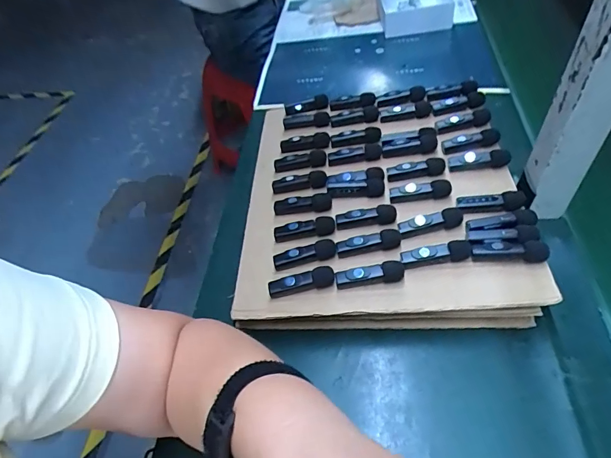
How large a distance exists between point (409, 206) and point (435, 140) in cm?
9.8

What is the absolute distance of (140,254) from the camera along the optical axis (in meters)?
1.50

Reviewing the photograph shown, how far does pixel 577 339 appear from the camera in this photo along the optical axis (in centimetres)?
37.4

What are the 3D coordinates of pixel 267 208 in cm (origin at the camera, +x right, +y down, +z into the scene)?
(-6.3, -3.5, 67.6)

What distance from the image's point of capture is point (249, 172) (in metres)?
0.56

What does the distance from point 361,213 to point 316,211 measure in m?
0.06

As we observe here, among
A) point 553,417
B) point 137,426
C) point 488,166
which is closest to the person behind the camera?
point 137,426

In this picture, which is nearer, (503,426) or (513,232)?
(503,426)

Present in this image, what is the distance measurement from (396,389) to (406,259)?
12.0cm

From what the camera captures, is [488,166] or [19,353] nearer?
[19,353]

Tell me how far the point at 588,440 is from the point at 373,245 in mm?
233

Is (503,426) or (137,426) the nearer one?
(137,426)

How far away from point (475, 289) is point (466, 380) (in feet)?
0.27

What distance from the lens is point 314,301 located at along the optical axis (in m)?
0.39

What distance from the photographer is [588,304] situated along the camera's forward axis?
0.40 m

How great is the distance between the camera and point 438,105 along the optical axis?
0.52m

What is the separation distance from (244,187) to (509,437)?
40.8 centimetres

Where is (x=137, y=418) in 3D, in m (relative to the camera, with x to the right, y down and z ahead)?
(-0.120, 0.136, 0.293)

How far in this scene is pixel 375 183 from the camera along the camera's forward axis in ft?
1.51

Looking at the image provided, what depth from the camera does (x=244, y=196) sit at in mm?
541

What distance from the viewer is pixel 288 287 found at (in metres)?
0.39

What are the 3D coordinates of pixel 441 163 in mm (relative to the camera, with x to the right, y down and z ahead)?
(153, -74, 459)

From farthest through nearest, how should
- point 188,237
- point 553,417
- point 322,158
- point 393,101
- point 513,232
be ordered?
1. point 188,237
2. point 393,101
3. point 322,158
4. point 513,232
5. point 553,417
